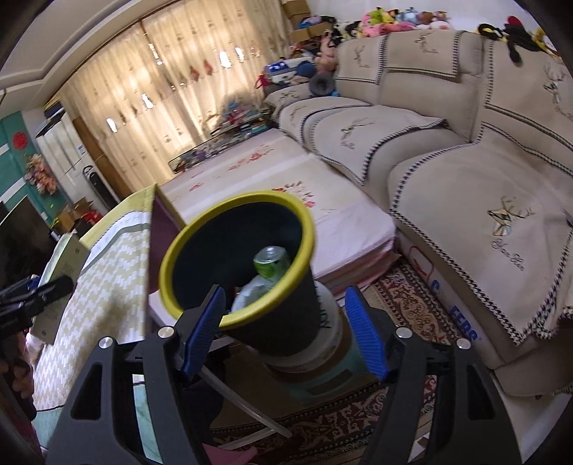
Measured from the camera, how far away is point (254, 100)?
2409 mm

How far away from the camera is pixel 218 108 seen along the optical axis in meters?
2.374

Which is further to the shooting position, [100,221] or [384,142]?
[384,142]

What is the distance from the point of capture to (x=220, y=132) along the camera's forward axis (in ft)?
7.704

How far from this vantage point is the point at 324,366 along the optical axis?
0.430 meters

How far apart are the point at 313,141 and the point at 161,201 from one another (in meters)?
1.008

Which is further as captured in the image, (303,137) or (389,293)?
(303,137)

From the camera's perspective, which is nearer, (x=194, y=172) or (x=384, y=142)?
(x=384, y=142)

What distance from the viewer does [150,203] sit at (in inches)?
16.68

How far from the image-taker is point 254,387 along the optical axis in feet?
2.338

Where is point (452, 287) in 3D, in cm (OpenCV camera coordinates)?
(55.0, 17.3, 55.0)

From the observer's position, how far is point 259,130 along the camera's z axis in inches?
89.22

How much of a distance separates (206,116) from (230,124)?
0.420 meters

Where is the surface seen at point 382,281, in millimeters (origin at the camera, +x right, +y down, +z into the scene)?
(428, 202, 879)

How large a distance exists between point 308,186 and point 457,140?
0.843m

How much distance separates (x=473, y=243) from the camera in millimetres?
401

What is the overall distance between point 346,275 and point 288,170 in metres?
0.861

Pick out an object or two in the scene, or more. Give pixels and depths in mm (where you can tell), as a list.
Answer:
- patterned rug (405, 297): 790 mm
- green can (272, 261): 367 mm
- low floral-covered table (272, 186)
- beige sofa (466, 154): 542 mm
